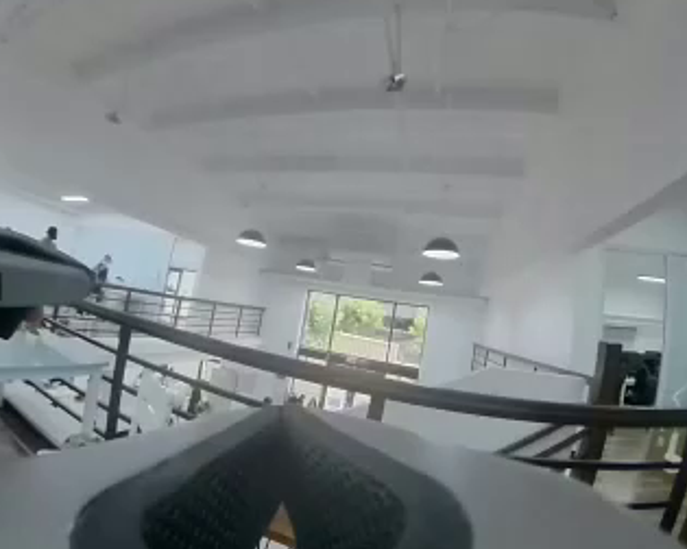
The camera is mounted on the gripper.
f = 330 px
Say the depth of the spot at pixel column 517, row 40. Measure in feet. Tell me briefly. Approximately 8.4 feet.
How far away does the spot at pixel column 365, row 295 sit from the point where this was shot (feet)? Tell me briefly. The camera is 23.8 feet from the spot at pixel column 365, row 295.
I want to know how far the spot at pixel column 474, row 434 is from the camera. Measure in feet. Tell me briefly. Roughly 8.3 feet.
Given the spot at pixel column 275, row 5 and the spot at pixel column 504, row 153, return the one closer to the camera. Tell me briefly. The closer one is the spot at pixel column 275, row 5.
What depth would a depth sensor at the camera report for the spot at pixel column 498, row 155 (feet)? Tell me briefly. The spot at pixel column 498, row 155 sits about 15.5 feet away.
